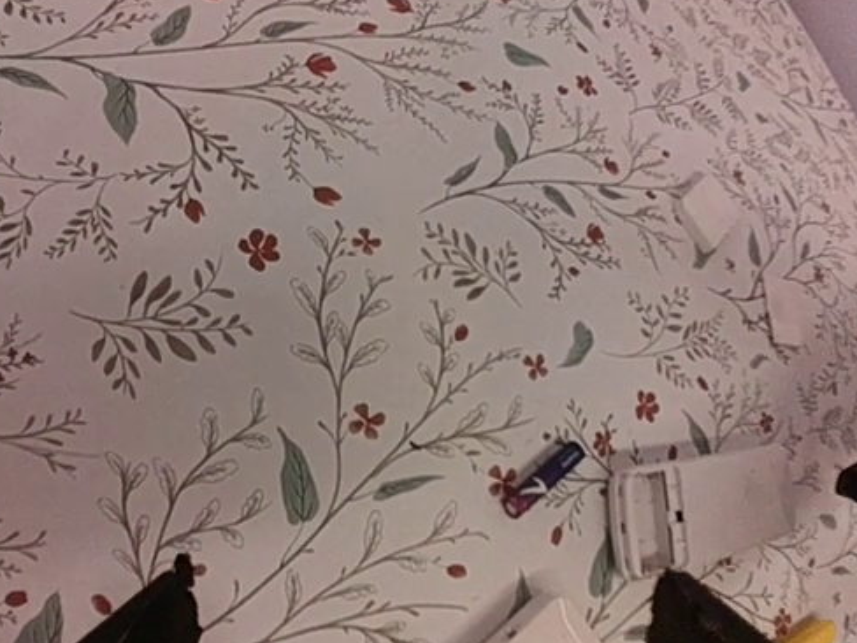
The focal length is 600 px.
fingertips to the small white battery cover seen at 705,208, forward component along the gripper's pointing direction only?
approx. 27.5cm

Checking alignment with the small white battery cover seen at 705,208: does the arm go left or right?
right

